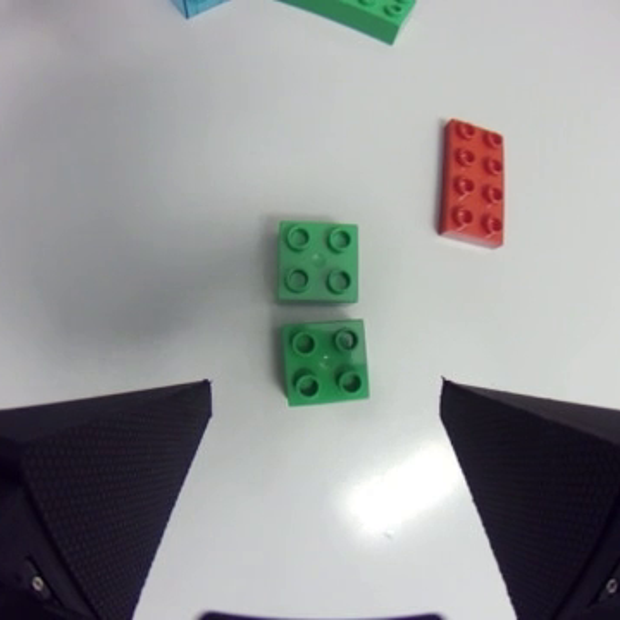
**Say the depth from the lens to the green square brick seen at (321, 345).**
14.6 centimetres

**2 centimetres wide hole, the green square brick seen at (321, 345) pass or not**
no

